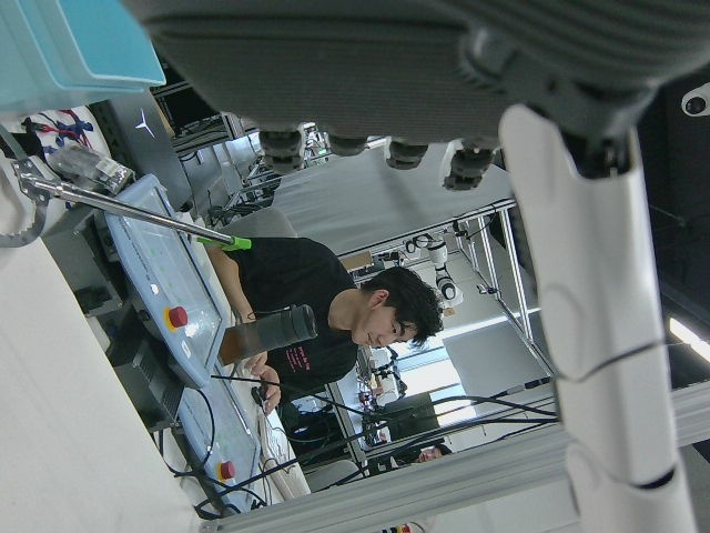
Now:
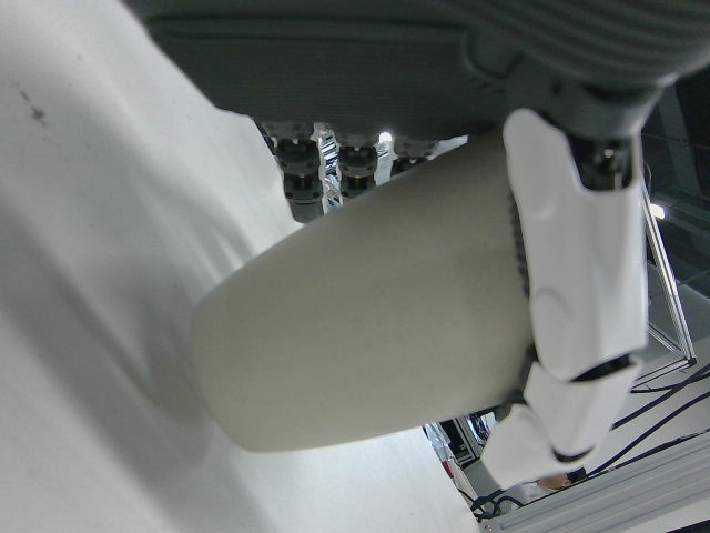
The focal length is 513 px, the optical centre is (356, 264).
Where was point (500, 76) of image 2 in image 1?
on the gripper
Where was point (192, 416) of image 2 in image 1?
out of view
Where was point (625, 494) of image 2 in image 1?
[326, 511]
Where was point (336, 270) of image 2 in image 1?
out of view
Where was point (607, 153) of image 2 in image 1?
on the gripper
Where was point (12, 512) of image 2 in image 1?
out of view
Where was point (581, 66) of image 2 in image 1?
on the gripper
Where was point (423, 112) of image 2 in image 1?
on the gripper
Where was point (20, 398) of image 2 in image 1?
out of view
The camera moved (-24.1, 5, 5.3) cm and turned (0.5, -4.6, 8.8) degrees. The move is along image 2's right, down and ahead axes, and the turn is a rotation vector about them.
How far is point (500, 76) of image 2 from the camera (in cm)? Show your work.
Same point in image 1: it moves with the camera, so can't triangulate
Estimated depth ≈ 7.6 cm
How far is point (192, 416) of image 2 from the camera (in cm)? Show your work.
Same point in image 1: out of view, so can't triangulate
Estimated depth ≈ 16.0 cm
